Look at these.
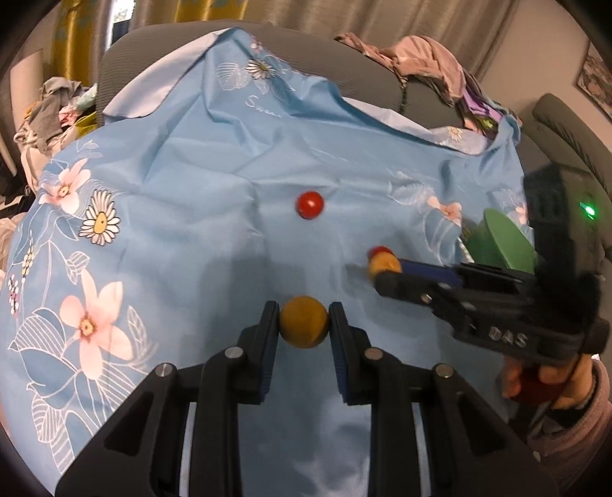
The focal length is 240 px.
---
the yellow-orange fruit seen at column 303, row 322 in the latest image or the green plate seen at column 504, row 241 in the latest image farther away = The green plate
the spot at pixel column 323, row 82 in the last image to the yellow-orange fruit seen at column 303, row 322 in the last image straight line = 47.9 cm
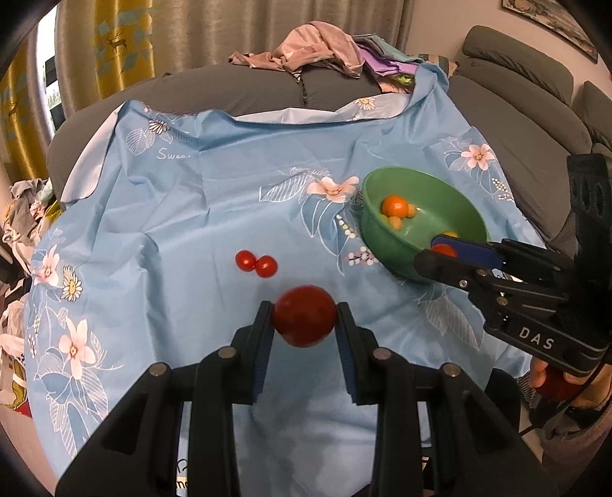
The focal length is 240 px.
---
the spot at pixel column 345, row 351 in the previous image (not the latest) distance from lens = 8.0 cm
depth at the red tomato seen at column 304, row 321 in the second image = 10.2 cm
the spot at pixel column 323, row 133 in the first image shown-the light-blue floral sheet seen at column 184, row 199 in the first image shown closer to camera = The light-blue floral sheet seen at column 184, row 199 in the first image shown
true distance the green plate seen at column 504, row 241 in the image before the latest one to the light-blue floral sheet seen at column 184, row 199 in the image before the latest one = 41.5 cm
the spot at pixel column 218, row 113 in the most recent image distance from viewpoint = 45.6 cm
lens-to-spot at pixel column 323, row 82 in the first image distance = 39.5 cm
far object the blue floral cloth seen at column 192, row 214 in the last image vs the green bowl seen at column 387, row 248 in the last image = The blue floral cloth
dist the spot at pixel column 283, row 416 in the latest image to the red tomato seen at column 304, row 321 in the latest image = 14.5 cm
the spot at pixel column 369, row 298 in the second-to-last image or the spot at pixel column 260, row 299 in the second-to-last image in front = The spot at pixel column 260, row 299 in the second-to-last image
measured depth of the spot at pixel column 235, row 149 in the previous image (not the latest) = 30.7 cm
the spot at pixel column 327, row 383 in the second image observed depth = 20.2 cm
